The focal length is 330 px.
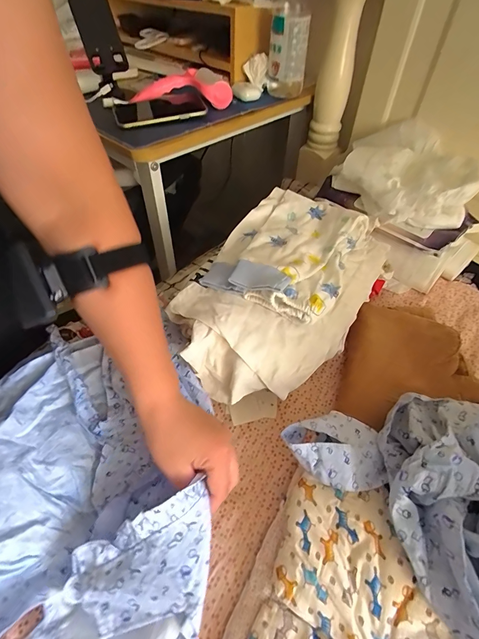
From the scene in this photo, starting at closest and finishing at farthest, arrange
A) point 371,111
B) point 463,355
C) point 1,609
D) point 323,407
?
point 1,609
point 323,407
point 463,355
point 371,111

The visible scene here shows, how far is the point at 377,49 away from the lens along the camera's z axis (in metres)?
0.57

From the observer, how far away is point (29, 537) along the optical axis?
312mm

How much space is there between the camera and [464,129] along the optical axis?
49.9 cm

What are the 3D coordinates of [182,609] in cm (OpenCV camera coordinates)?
(-4.6, 23.4, 26.4)

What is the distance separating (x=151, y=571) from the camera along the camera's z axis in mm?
278

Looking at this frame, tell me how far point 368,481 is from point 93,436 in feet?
0.98

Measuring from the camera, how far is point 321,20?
579 millimetres

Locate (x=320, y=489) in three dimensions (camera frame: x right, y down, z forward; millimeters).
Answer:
(82, 170, 328)

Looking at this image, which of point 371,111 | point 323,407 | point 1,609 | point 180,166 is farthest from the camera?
point 180,166

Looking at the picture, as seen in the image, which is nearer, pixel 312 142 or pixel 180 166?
pixel 312 142

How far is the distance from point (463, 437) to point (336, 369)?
0.18 m

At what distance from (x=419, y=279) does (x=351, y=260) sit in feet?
0.45

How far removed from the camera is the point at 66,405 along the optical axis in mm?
386

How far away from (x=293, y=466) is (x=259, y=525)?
0.07 m

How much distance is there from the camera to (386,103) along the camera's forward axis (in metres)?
0.59

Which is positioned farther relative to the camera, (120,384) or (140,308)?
(120,384)

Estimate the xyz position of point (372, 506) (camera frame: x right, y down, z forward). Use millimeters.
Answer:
(128, 180, 314)

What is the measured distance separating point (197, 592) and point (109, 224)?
12.35 inches

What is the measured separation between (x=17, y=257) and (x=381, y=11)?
0.63m

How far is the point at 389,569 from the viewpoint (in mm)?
285

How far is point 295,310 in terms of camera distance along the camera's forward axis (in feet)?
1.25

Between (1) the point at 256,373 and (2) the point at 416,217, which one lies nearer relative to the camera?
(1) the point at 256,373
